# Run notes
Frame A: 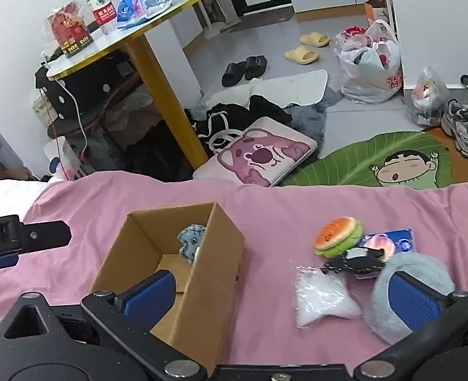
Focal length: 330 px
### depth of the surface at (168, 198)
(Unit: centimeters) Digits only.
54.4

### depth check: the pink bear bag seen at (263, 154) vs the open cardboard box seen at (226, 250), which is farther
pink bear bag

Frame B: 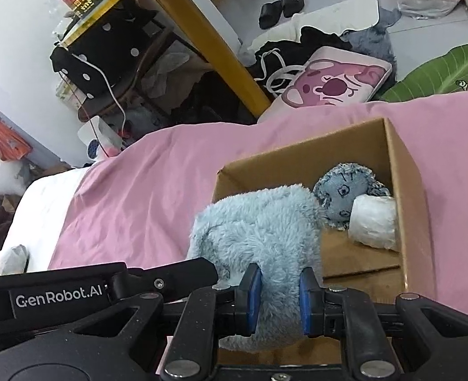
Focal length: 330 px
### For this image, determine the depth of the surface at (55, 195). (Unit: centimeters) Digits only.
76.6

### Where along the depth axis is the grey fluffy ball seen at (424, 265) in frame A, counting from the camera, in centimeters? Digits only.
25.4

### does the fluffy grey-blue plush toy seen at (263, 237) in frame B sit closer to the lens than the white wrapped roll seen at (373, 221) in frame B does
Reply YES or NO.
YES

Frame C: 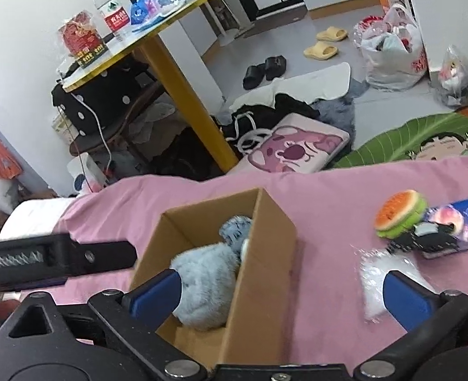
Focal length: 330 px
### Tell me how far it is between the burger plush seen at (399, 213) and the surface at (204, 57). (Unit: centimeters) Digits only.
242.4

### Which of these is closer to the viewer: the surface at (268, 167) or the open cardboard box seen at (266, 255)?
open cardboard box seen at (266, 255)

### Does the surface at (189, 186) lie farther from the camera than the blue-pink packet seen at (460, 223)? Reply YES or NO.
YES

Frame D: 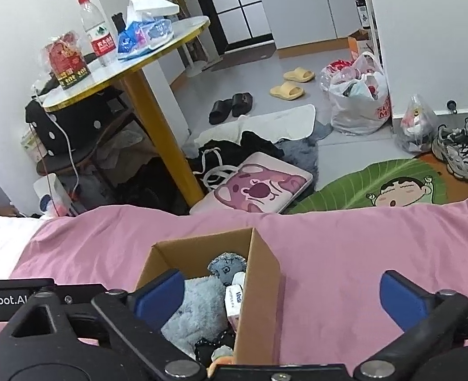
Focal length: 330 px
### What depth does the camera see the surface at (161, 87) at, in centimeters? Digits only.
160.6

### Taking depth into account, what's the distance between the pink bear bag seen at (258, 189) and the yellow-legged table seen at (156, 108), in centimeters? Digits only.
41.7

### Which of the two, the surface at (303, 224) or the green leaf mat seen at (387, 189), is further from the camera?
green leaf mat seen at (387, 189)

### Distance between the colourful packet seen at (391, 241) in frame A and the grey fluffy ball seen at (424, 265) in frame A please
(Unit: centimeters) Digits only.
6.7

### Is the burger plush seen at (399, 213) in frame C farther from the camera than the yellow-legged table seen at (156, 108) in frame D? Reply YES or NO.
NO

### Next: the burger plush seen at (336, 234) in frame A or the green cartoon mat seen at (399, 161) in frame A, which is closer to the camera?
burger plush

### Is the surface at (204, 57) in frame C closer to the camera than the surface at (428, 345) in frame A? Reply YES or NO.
NO

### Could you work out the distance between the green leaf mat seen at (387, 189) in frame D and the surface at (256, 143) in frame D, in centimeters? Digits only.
55.2

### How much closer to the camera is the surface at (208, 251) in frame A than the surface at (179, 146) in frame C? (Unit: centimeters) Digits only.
96.7

